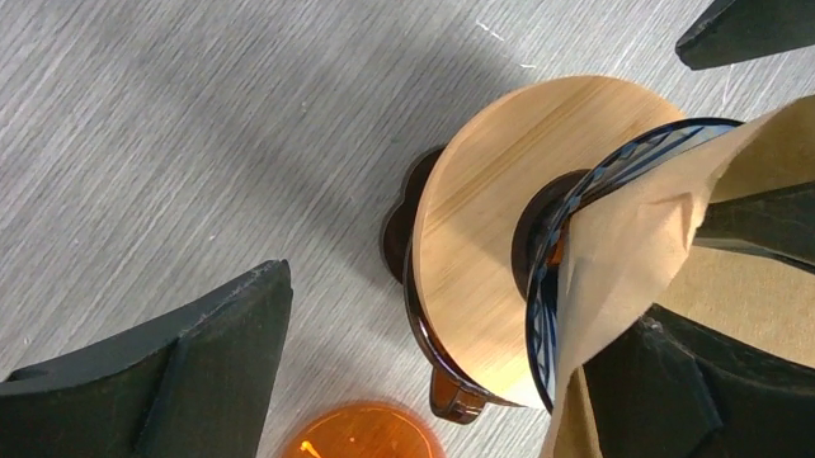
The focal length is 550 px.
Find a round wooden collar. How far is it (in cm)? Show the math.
Location: (545, 132)
Opposite edges: (453, 358), (590, 76)
Span in the image = √((590 - 453)² + (358 - 76)²) = 314 px
Real span ≈ 10.6 cm
Depth = focal length · real span / span in the image = 550 · 10.6 / 314 = 18.6 cm
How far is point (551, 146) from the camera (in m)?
0.18
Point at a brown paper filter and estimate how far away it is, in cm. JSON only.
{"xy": [804, 319], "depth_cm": 15.1}
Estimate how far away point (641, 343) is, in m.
0.10
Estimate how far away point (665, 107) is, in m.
0.19
